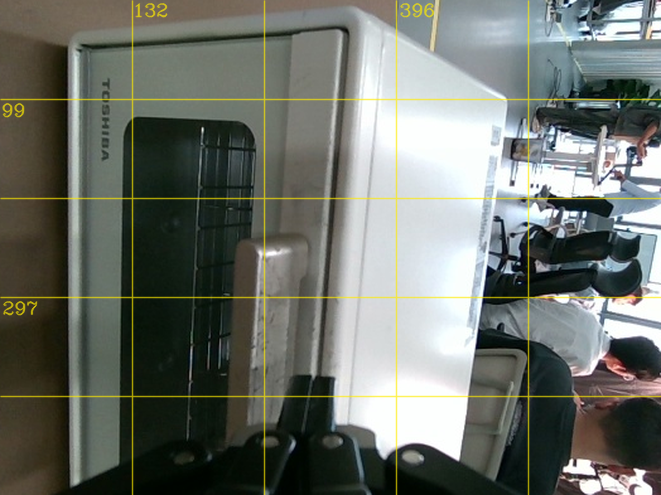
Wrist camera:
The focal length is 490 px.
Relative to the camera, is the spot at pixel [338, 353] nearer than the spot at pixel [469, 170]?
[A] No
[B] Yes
B
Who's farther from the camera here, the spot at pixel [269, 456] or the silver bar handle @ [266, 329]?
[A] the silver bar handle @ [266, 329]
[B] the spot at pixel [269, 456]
A
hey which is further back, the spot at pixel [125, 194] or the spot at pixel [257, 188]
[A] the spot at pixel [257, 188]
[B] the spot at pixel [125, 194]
B
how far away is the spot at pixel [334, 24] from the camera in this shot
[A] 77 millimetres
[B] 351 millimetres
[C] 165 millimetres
C
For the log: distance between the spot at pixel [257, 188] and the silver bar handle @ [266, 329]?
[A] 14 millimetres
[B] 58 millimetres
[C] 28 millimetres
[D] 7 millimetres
B
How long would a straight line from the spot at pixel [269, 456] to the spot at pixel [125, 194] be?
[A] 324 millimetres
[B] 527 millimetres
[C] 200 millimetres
C
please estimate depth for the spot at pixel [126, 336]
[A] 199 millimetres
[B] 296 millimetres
B
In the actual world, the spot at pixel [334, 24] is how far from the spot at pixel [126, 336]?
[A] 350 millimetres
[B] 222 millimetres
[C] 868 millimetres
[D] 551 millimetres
B
